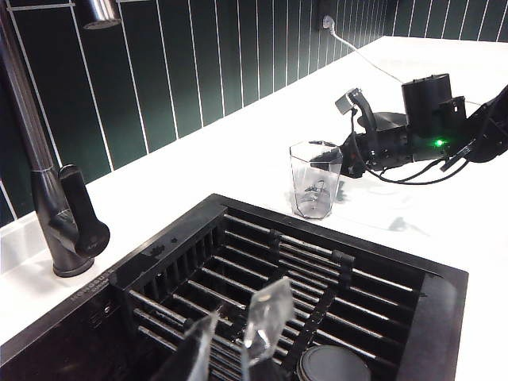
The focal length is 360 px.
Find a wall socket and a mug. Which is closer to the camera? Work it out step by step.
Wall socket: at (328, 22), depth ~ 112.1 cm
Mug: at (314, 179), depth ~ 52.8 cm
Depths: 52.8 < 112.1
Answer: mug
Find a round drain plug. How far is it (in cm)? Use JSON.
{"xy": [332, 364], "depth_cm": 39.8}
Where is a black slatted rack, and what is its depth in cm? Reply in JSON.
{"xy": [277, 270], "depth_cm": 54.9}
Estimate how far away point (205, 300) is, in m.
0.513
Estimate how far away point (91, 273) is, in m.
0.454
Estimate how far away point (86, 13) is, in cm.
21.8
